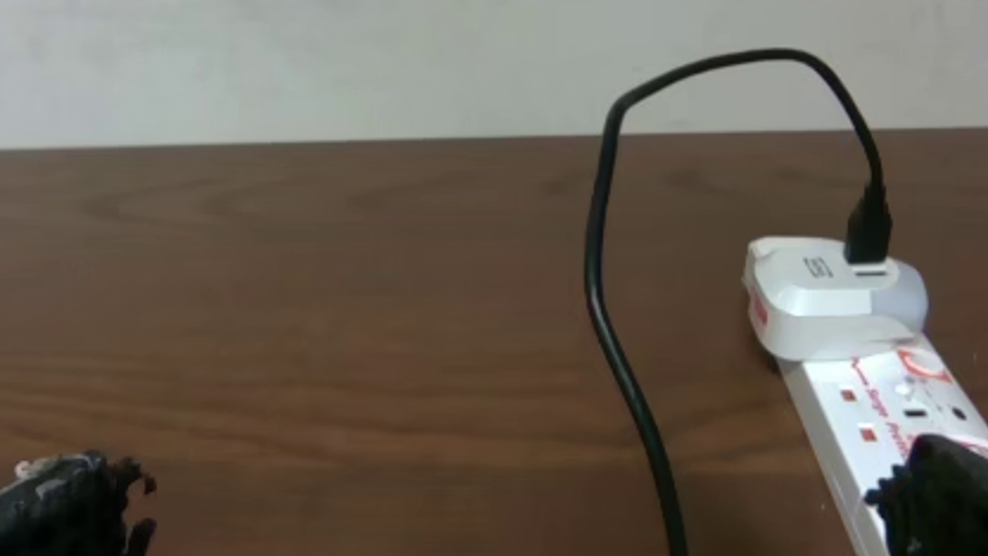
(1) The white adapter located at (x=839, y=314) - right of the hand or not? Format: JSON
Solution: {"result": true}
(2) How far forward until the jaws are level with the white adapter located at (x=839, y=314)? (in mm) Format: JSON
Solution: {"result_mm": 213}
